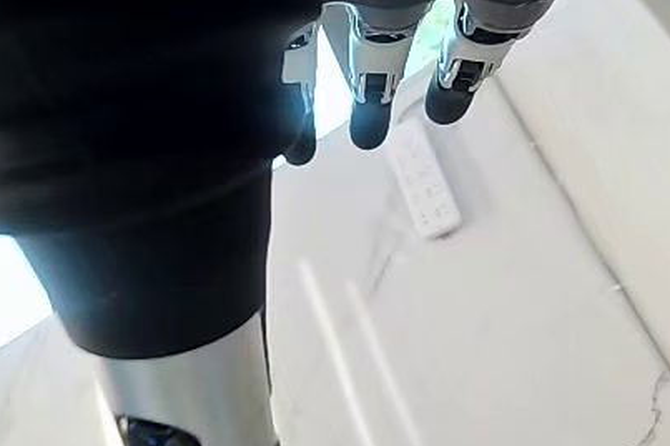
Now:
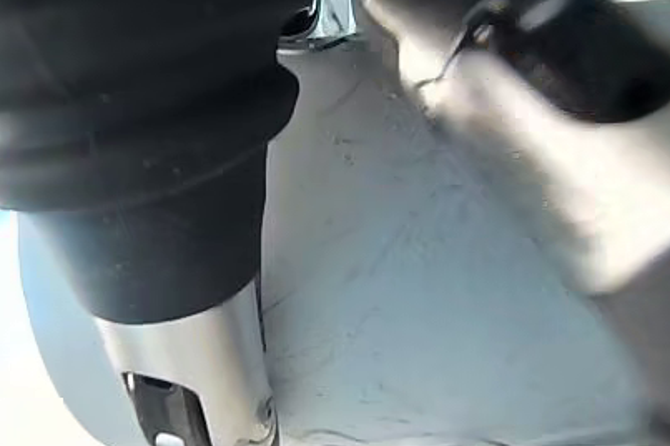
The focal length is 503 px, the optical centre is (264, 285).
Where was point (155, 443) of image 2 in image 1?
on the gripper
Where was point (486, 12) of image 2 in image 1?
moved
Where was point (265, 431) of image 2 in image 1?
on the gripper
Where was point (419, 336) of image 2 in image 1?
out of view
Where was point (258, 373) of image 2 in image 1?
on the gripper
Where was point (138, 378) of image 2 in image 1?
on the gripper
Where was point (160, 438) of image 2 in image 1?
on the gripper
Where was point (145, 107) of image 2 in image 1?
on the gripper
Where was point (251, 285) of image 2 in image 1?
on the gripper
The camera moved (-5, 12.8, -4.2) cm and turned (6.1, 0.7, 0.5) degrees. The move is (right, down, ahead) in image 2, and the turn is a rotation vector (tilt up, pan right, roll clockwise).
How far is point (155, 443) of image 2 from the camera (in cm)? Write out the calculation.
In image 1: it moves with the camera, so can't triangulate
Depth by eye ≈ 7.7 cm
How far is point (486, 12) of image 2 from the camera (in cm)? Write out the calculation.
In image 1: it moved, so can't triangulate
Depth by eye ≈ 6.1 cm
